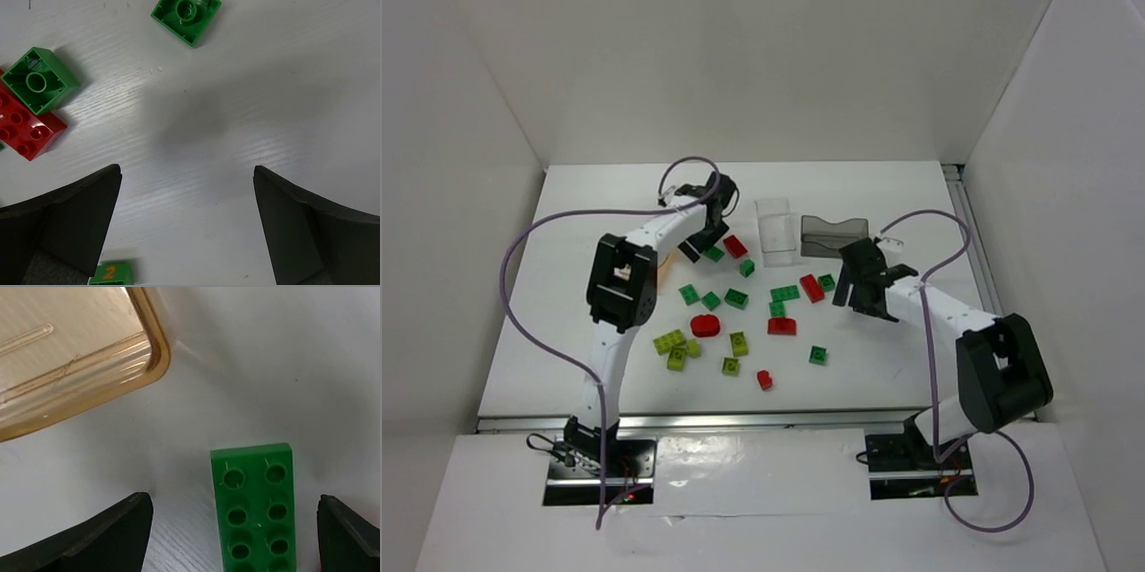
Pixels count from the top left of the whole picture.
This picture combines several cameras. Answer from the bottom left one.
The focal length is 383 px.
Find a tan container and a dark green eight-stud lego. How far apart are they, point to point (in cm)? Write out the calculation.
Tan container: pixel (152, 349), depth ~ 13.7 cm
Dark green eight-stud lego: pixel (254, 517), depth ~ 15.3 cm
Gap across the image ~ 7.3 cm
Depth gap = 15.3 - 13.7 = 1.6 cm
Distance = sqrt(gap across the image**2 + depth gap**2) = sqrt(7.3**2 + 1.6**2) = 7.5 cm
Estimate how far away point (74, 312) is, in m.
0.130
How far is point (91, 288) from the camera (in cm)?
12.8
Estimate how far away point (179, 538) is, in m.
0.165
